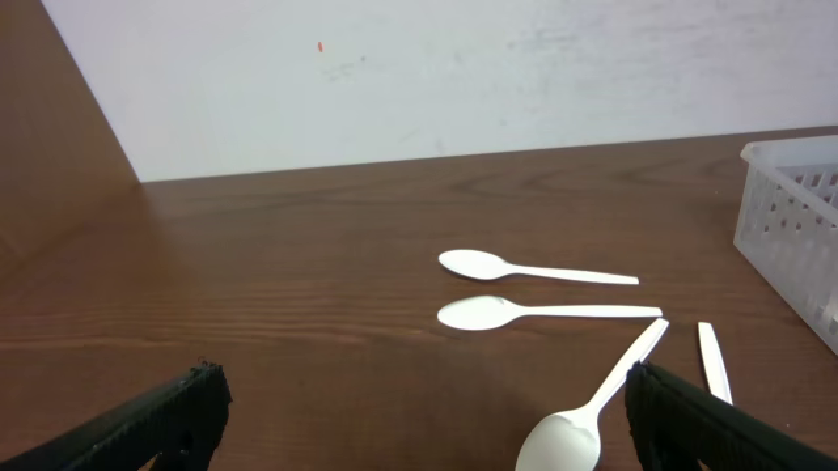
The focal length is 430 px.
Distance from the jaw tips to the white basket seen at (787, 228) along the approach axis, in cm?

19.9 centimetres.

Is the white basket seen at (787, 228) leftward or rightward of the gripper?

Right.

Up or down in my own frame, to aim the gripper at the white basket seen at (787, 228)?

Down.

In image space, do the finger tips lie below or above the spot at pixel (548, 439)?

Above.

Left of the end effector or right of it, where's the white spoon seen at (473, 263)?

Right.

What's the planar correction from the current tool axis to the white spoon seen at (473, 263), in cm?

Right by 4.6 centimetres; down by 11.9 centimetres.

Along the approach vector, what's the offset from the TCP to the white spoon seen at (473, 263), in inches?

10.4 inches.

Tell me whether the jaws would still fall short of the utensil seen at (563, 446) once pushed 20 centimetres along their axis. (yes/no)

No.

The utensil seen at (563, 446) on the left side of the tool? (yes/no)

No.

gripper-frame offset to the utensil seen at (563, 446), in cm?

Right by 8.1 centimetres; down by 14.1 centimetres; forward by 9.3 centimetres.

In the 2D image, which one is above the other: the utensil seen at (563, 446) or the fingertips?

The fingertips.

